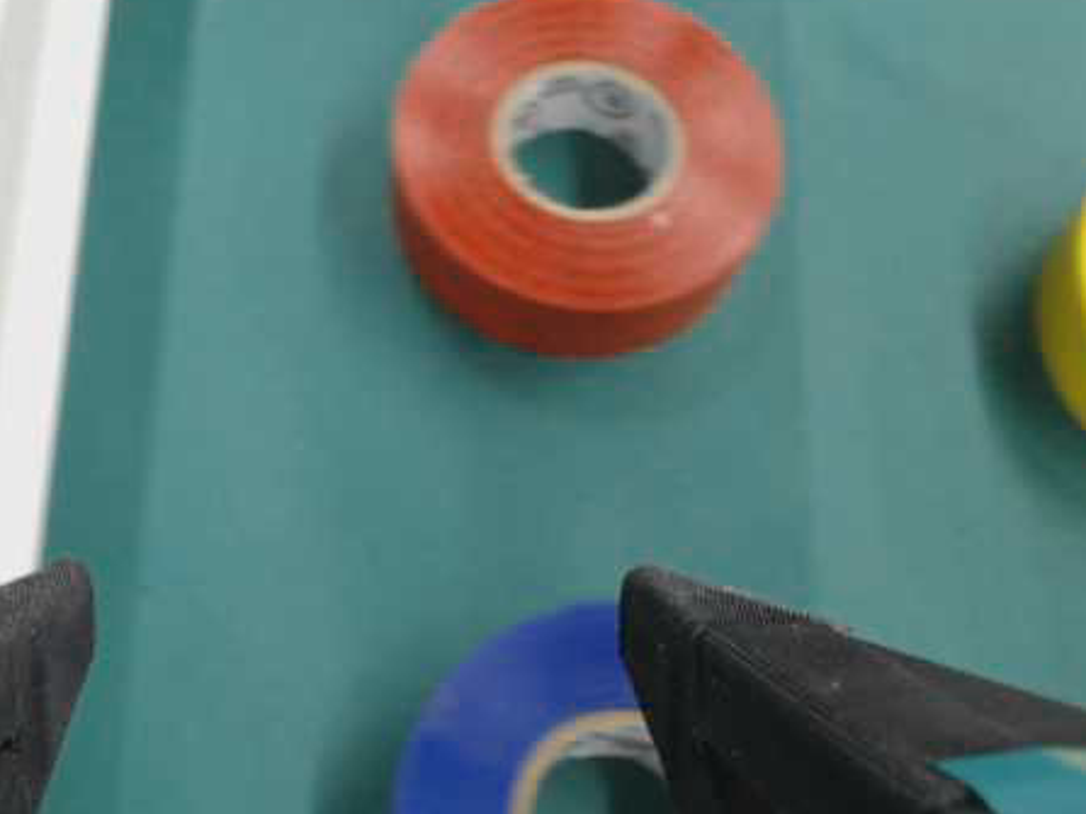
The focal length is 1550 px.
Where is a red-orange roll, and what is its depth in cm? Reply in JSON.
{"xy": [550, 278], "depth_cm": 28.2}
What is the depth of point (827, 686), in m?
0.12
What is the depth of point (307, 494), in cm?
28.3
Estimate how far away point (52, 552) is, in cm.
27.7
